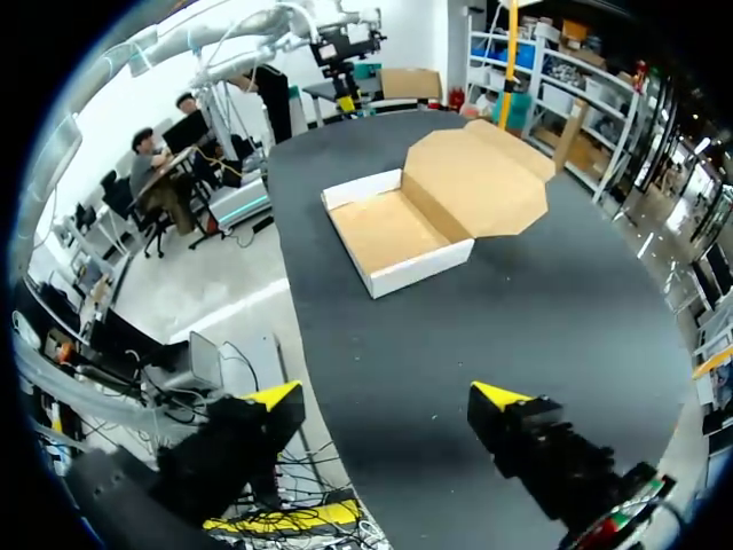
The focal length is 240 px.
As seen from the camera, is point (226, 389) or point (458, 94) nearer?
point (226, 389)

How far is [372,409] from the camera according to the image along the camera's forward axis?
227mm

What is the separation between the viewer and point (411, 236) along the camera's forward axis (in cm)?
34.5

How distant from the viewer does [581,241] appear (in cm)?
34.0

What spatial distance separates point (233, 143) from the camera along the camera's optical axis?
1.348 m

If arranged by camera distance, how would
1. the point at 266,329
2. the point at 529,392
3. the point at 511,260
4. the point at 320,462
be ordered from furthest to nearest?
the point at 266,329 > the point at 320,462 > the point at 511,260 > the point at 529,392

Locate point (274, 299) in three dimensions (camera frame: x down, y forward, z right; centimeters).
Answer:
(3.3, 119.8, -58.4)

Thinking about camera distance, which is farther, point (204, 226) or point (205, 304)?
point (204, 226)

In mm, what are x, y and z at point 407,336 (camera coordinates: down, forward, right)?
(48, 267, 27)

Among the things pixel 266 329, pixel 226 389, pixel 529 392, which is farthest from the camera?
pixel 266 329

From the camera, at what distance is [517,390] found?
0.223m

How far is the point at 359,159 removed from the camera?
0.494 m

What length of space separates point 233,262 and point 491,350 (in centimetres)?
162.1

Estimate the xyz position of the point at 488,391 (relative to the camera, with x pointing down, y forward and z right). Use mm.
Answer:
(42, 90, 45)

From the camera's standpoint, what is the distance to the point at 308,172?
0.481m

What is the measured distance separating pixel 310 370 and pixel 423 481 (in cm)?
17.2

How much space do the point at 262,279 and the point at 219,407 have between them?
4.527ft

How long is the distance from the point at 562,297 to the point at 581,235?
0.630ft

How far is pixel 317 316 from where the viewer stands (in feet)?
0.943

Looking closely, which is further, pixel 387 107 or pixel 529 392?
pixel 387 107

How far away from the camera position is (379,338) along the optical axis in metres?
0.268

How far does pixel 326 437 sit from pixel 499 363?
0.817 metres

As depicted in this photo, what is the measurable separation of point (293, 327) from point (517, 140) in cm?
112.3
